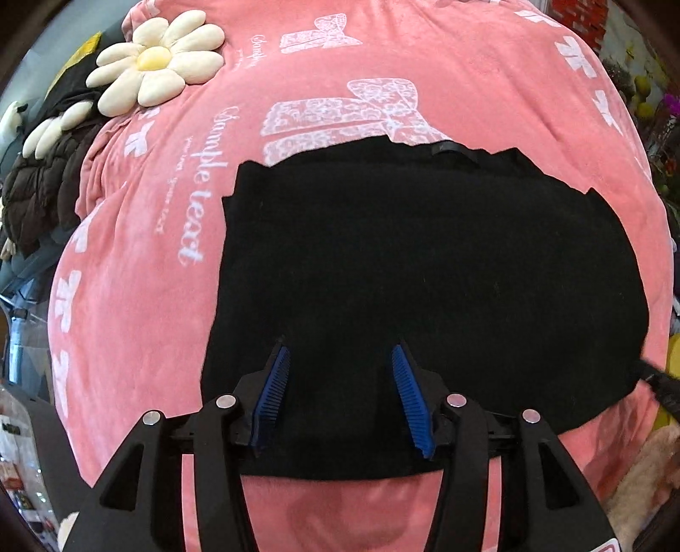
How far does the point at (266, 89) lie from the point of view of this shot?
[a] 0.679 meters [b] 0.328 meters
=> [b]
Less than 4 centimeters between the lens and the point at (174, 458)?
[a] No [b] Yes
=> [a]
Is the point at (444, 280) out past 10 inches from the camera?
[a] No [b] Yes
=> [a]
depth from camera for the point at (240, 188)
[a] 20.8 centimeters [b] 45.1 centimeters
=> [a]
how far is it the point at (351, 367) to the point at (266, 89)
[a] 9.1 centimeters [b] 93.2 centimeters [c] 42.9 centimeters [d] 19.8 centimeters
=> [c]
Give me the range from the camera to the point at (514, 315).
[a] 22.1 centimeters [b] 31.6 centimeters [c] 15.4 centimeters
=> [c]
